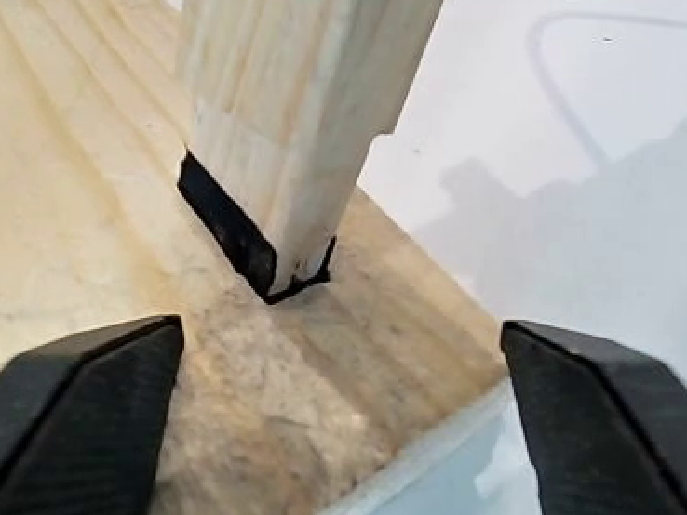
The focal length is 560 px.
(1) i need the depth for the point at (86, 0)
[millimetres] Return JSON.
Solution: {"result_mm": 185}
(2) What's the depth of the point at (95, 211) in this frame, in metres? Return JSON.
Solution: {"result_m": 0.125}
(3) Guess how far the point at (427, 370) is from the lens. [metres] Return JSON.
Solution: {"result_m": 0.102}
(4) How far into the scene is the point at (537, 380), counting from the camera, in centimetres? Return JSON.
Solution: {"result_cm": 8.2}
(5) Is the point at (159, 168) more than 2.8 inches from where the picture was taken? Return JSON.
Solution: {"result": true}
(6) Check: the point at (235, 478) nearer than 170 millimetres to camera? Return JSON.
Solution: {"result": true}
